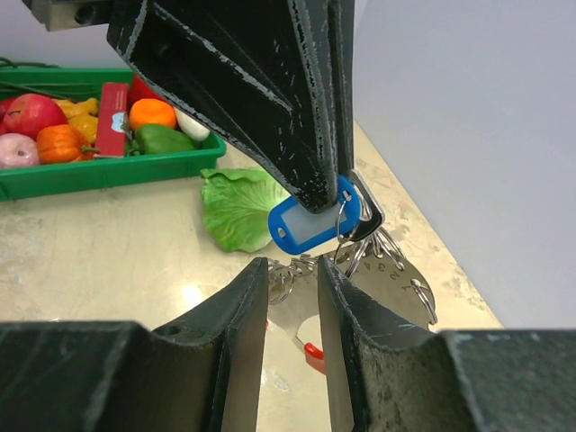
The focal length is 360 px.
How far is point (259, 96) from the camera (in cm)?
10.9
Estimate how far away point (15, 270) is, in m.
0.44
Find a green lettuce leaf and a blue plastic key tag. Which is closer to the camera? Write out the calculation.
Green lettuce leaf: at (238, 197), depth ≈ 49.0 cm
Blue plastic key tag: at (299, 229), depth ≈ 13.9 cm
Compare the depths: 13.9 < 49.0
Closer: blue plastic key tag
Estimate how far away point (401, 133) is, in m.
0.71
